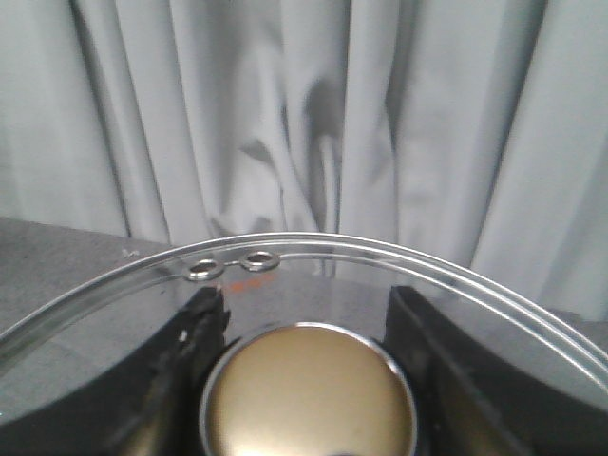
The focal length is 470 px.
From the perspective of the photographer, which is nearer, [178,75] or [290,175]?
[178,75]

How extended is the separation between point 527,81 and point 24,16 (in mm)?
528

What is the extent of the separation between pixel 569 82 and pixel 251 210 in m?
0.357

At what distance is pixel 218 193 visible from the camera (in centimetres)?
56.3

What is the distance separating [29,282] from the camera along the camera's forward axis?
560mm

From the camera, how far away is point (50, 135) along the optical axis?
23.32 inches

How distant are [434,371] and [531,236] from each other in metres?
0.475

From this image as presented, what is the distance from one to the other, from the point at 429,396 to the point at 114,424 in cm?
5.5

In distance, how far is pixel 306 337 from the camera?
0.098 metres

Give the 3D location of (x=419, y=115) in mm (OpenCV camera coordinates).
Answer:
(123, -100, 502)

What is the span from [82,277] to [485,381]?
58.4 centimetres

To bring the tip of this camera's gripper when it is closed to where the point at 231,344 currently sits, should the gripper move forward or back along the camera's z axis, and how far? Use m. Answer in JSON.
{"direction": "back", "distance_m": 0.019}

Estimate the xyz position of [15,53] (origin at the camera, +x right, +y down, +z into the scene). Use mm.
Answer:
(-333, -179, 545)

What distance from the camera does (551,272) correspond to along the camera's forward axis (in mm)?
520

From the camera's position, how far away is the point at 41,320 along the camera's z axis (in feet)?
0.591

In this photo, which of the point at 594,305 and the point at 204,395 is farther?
the point at 594,305

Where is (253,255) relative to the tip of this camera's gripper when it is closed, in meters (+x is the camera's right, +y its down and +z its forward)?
(-0.022, -0.013, 0.091)

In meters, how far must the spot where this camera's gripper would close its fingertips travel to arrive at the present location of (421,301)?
0.032

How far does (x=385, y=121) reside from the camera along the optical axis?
493 millimetres

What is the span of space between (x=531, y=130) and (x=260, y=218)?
0.310 metres

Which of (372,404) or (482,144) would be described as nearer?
(372,404)

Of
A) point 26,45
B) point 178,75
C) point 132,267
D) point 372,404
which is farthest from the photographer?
point 26,45

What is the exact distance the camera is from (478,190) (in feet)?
1.655

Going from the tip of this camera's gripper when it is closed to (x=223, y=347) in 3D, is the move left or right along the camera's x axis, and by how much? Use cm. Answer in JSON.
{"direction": "left", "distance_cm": 1.8}

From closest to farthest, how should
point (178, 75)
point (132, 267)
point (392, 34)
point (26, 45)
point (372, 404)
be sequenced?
point (372, 404) < point (132, 267) < point (392, 34) < point (178, 75) < point (26, 45)

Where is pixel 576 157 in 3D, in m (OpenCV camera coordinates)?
(0.258, -0.049, 0.450)

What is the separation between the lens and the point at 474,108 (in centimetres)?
45.8
